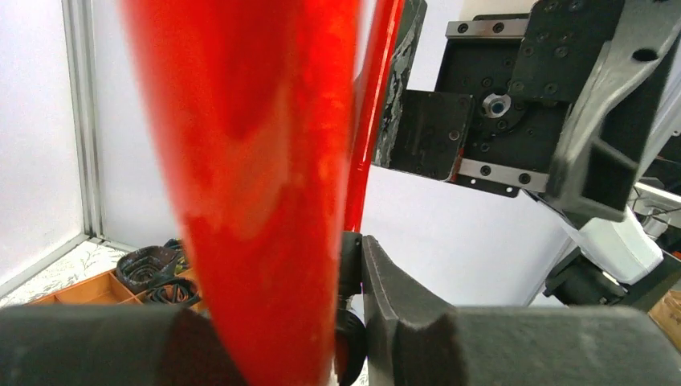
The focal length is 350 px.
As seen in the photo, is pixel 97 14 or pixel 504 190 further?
pixel 97 14

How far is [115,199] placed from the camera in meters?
0.784

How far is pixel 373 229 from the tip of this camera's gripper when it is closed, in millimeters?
608

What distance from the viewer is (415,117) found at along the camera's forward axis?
0.684ft

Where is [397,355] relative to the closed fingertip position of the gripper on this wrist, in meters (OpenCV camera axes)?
(0.011, 0.006, -0.095)

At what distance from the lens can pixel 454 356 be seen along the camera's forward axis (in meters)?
0.036

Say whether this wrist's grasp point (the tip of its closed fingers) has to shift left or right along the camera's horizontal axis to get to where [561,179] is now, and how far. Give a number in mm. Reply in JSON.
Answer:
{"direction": "right", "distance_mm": 68}

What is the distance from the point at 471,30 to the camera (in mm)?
202

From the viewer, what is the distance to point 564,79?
0.551ft

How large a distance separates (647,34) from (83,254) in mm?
916

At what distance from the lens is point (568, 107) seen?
0.177 metres

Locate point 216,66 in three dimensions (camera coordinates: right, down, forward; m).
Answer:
(-0.027, -0.028, 0.074)

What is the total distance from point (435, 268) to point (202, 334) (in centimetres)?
78.4

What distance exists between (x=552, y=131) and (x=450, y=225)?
56.5 centimetres

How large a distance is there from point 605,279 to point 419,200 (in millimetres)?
343

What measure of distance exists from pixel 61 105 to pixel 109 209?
0.251m

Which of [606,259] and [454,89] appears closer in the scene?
[454,89]

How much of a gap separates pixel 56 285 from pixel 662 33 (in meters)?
0.867

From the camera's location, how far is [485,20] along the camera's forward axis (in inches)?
7.80

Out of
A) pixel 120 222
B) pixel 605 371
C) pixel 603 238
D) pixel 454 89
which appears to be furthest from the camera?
pixel 120 222

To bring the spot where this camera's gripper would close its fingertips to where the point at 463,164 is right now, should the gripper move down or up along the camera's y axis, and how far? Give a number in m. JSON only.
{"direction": "up", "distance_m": 0.037}

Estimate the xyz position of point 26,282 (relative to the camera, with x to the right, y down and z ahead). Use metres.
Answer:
(-0.587, 0.160, 0.636)

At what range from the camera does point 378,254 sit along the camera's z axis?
4.59 inches

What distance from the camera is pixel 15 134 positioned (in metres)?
0.579

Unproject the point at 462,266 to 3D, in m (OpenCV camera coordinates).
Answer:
(0.266, 0.155, 0.765)

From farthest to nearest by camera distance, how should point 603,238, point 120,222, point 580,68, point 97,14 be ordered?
point 120,222, point 97,14, point 603,238, point 580,68

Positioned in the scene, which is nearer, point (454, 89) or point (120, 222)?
point (454, 89)
